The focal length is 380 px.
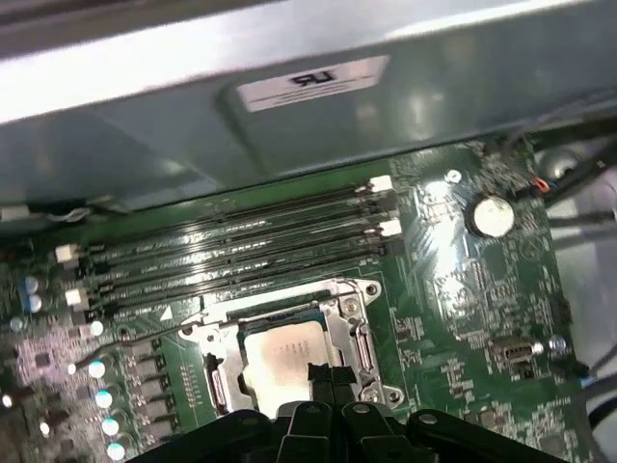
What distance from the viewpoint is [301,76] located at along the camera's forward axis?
0.076 meters

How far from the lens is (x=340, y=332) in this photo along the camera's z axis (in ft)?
0.612

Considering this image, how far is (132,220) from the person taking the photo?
7.50 inches

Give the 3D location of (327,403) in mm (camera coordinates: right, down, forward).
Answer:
(7, 58, 131)

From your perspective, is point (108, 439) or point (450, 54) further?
point (108, 439)

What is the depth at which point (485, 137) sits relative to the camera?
192mm

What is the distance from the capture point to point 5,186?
118 mm

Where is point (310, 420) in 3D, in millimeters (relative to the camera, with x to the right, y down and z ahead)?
(1, 53, 109)

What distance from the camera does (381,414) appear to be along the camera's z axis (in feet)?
0.381

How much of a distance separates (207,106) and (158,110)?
0.033 ft

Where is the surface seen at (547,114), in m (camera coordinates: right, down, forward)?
(0.099, -0.051, 0.157)

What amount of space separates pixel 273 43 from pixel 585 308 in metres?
0.227

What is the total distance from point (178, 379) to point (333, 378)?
0.089 meters

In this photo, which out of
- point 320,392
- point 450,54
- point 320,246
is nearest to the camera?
point 450,54

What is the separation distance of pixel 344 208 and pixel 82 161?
116mm

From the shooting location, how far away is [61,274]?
19.1cm

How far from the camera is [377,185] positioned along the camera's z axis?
0.176m

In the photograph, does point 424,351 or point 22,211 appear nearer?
point 22,211

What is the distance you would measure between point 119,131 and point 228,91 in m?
0.031

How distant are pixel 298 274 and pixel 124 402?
110mm

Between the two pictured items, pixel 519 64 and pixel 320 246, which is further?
pixel 320 246

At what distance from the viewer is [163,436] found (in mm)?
188

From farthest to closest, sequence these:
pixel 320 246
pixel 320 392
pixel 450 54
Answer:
pixel 320 246 → pixel 320 392 → pixel 450 54
